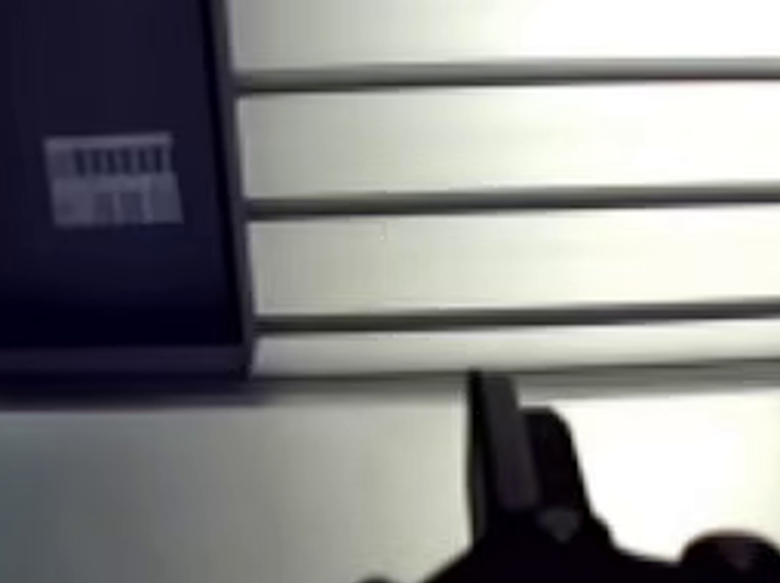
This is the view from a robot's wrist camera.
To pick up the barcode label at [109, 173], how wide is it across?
3.5 centimeters
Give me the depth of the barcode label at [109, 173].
43.5 centimeters
